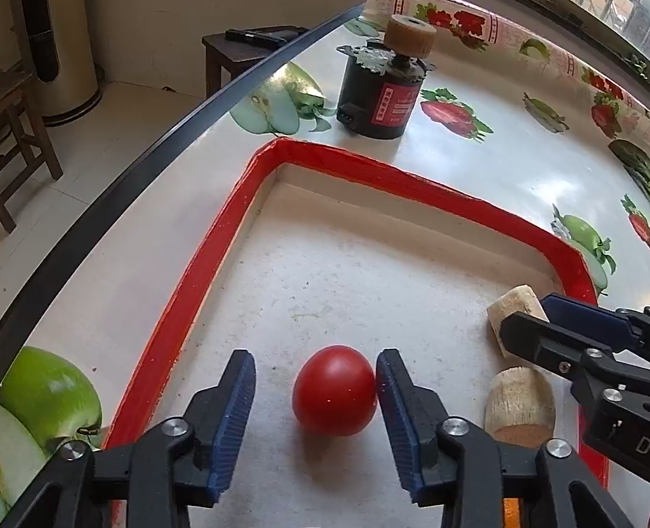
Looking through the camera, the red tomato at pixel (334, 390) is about 0.113 metres away.
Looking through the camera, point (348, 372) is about 0.117 metres away.
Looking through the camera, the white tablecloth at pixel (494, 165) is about 0.269 metres away.
